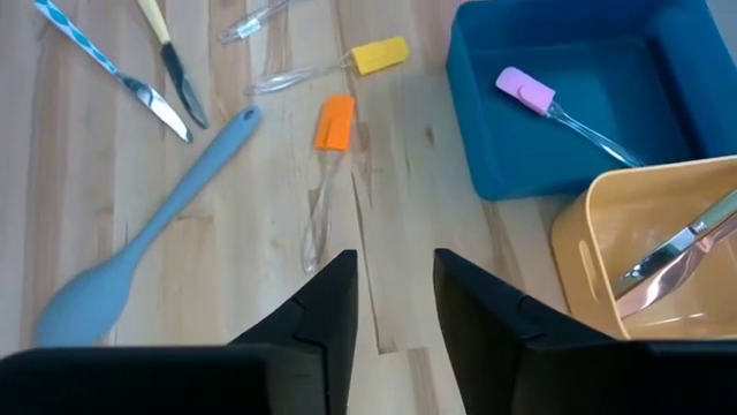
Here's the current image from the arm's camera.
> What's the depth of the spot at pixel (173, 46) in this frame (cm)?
Roughly 38.7 cm.
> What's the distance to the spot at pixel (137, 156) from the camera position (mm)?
Roughly 355 mm.
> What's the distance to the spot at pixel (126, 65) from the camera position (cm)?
Roughly 38.1 cm.
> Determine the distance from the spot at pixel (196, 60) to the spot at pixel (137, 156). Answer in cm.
Roughly 11.6 cm.
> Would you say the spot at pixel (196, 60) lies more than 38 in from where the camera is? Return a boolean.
False
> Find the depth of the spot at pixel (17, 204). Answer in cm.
Roughly 33.5 cm.
